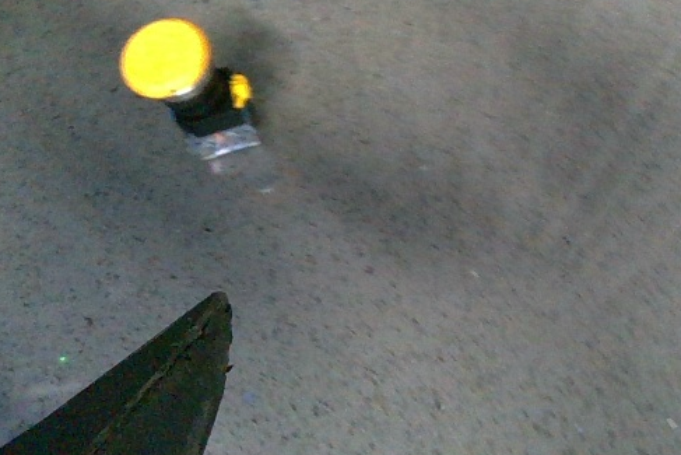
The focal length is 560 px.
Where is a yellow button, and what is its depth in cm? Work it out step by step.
Location: (167, 58)
Edges: (122, 58), (210, 58)
Size in pixels = 210 − 122 = 88 px
True size ≈ 3.8 cm
Depth = focal length × true size / size in pixels = 560 × 3.8 / 88 = 24.2 cm
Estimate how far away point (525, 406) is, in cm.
24.4
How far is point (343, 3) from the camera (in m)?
0.329
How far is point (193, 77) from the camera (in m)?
0.237
